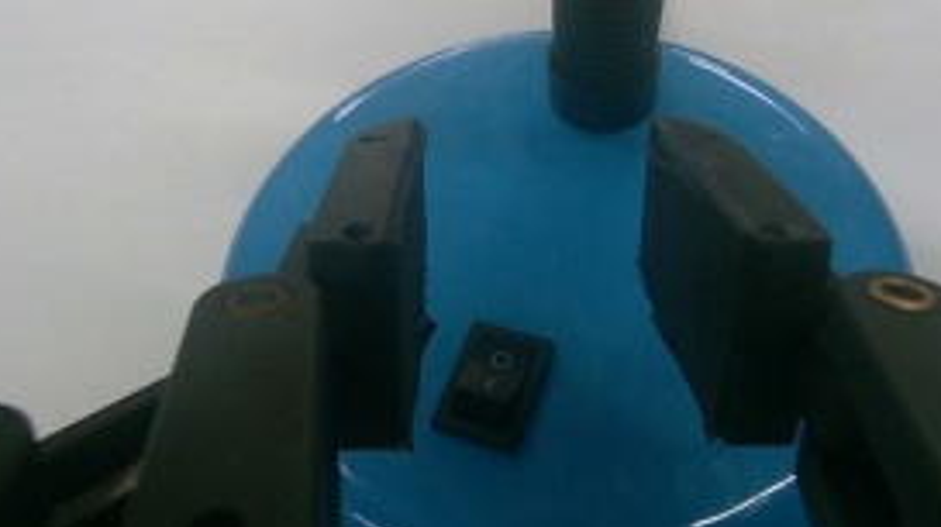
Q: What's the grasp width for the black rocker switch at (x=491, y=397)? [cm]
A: 1.4cm
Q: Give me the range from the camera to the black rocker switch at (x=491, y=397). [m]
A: 0.127m
